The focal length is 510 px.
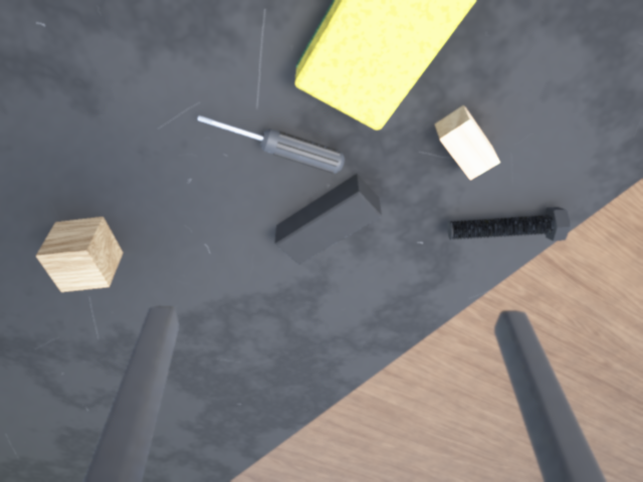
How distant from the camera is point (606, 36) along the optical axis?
1.058 ft

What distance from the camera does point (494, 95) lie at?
34.9 centimetres

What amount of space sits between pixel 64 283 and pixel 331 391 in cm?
31.7

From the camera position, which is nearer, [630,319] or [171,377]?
[171,377]

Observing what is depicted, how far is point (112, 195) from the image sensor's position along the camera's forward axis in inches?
15.78

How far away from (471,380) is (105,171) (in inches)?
68.33

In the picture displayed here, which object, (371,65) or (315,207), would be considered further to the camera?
(315,207)

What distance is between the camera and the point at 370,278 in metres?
0.467

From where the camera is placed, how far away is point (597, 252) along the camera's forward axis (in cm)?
144.2

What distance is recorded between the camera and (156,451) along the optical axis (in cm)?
68.6

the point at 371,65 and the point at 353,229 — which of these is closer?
the point at 371,65

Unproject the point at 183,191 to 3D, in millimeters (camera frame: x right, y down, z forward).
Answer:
(-108, -39, 399)

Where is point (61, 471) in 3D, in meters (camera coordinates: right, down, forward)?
(-0.368, 0.326, 0.723)

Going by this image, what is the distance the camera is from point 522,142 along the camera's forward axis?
37.3cm

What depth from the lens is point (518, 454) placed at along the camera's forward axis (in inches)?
89.16

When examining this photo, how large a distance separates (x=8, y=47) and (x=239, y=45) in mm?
146

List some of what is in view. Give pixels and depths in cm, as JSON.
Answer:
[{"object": "bolt", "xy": [514, 225], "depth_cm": 40.5}, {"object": "block", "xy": [466, 143], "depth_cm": 34.9}, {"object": "screwdriver", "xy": [292, 148], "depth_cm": 35.5}, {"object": "cube", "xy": [80, 254], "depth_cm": 38.7}, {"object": "sponge", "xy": [375, 52], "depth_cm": 29.8}]

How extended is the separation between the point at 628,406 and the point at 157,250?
2158 millimetres
